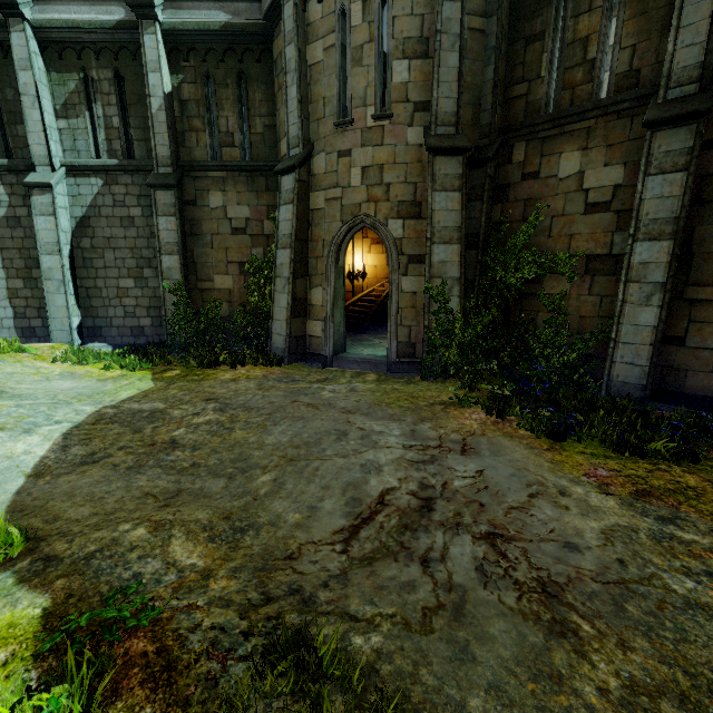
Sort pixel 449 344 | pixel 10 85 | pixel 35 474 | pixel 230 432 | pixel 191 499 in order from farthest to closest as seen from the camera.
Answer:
pixel 10 85
pixel 449 344
pixel 230 432
pixel 35 474
pixel 191 499

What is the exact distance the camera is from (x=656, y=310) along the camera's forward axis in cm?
661

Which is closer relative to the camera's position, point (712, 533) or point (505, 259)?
point (712, 533)

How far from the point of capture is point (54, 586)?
250 centimetres

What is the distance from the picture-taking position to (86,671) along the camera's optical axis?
75.1 inches

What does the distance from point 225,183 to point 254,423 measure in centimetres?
880

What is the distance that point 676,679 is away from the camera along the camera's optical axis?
2.25m

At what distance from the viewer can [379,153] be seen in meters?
8.80

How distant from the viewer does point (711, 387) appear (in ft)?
21.5

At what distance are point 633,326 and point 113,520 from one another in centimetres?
868

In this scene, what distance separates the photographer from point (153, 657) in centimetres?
201

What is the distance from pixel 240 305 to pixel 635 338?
33.9 ft

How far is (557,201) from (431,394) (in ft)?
17.2

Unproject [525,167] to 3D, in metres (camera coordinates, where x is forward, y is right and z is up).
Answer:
(8.41, 3.98, 4.45)

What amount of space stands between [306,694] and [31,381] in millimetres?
9494

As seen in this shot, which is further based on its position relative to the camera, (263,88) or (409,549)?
(263,88)

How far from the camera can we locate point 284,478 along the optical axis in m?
4.45

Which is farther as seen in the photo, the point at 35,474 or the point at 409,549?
the point at 35,474

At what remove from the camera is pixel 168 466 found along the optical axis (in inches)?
183

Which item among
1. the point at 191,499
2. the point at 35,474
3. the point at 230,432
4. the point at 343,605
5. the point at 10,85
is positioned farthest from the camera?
the point at 10,85

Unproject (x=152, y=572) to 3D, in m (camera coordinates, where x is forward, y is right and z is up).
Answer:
(2.80, -1.61, -1.69)

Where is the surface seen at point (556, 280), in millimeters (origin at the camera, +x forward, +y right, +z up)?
(8141, 4566, 1743)

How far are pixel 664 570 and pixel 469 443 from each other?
2.51 metres
